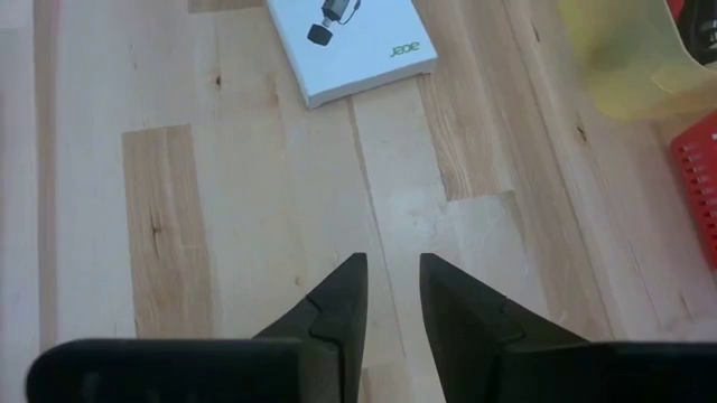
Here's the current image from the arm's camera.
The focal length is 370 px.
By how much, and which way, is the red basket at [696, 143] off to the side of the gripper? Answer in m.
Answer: 0.188 m right.
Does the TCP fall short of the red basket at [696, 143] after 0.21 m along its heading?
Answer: No.
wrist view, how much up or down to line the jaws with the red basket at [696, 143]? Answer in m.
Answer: 0.014 m up.
